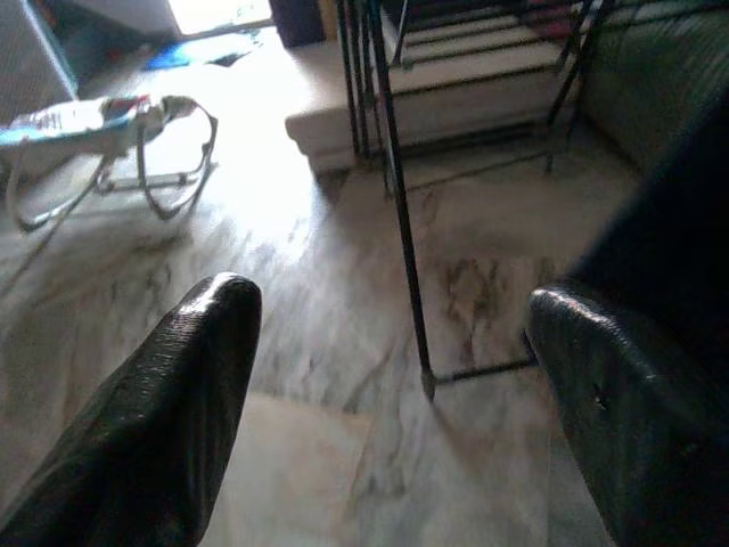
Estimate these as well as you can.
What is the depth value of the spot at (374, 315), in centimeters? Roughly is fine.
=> 95 centimeters
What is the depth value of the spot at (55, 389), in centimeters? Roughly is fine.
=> 92 centimeters
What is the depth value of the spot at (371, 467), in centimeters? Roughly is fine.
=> 74 centimeters
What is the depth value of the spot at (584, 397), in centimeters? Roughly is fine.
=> 8 centimeters
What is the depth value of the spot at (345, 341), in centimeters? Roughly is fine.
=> 91 centimeters
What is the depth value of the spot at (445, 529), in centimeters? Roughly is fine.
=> 67 centimeters
